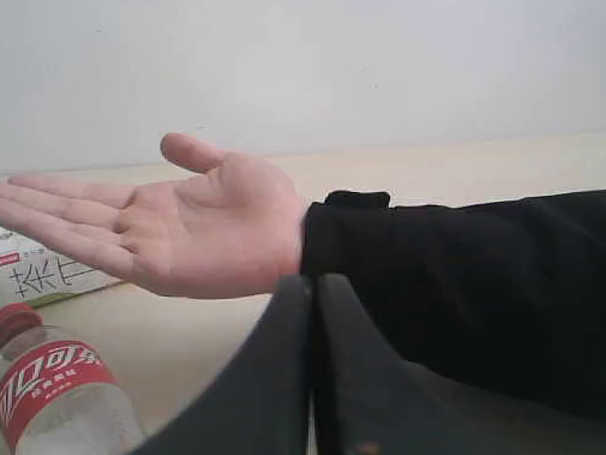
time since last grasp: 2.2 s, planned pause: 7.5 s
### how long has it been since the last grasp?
it's been 2.2 s since the last grasp.

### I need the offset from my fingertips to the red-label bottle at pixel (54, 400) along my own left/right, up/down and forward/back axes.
In the tool frame, the red-label bottle at pixel (54, 400) is offset from the fingertips by 13.2 centimeters to the left, 15.4 centimeters down and 14.6 centimeters forward.

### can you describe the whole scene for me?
an arm in a black sleeve comes in from the right with its hand held open, palm showing, above a light tabletop. a bottle with a red label and red cap is at the lower left, and a white and green package with dark characters is partly hidden behind the hand. there's a plain pale wall behind, and a dark blurry gripper part sticks up from the bottom.

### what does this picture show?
a person's open hand in a dark sleeve reaches over a pale table, with a red-labelled bottle and a printed package on the left.

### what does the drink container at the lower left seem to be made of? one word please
plastic

